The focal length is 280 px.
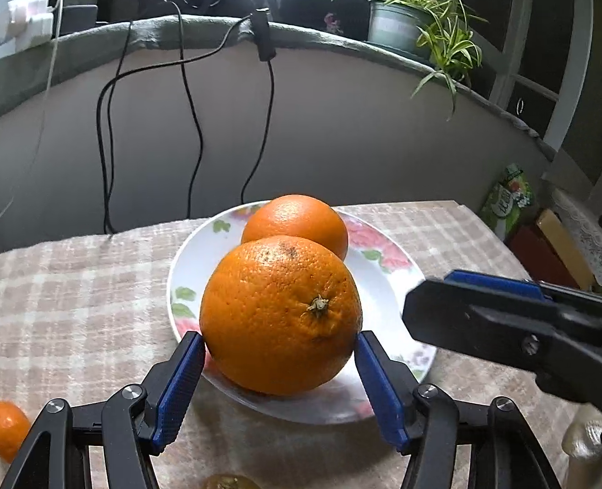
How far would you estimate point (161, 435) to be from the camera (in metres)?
0.06

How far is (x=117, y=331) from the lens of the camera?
15.0 centimetres

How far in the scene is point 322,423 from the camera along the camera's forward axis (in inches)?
4.22

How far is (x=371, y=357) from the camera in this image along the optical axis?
0.311 ft

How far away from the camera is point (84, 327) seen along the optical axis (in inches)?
5.66

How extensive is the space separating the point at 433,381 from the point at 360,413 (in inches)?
3.47

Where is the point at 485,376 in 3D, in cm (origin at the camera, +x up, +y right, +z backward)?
(-10.3, 15.4, -17.5)

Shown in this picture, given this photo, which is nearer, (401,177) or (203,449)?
(203,449)

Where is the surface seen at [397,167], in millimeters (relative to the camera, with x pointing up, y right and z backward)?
(147, 182, -496)

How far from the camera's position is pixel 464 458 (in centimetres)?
12.1

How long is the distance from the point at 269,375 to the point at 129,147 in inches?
13.35

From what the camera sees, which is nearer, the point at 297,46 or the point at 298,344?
the point at 298,344

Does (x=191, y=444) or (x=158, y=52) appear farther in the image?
(x=158, y=52)

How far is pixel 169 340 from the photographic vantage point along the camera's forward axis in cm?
15.7

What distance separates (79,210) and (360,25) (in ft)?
3.72

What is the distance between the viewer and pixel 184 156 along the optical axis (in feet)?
1.12

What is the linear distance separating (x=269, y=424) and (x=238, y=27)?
1.246 ft

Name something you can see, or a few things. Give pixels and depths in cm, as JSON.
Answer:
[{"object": "big stem-side orange", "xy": [280, 313], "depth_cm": 9.8}]
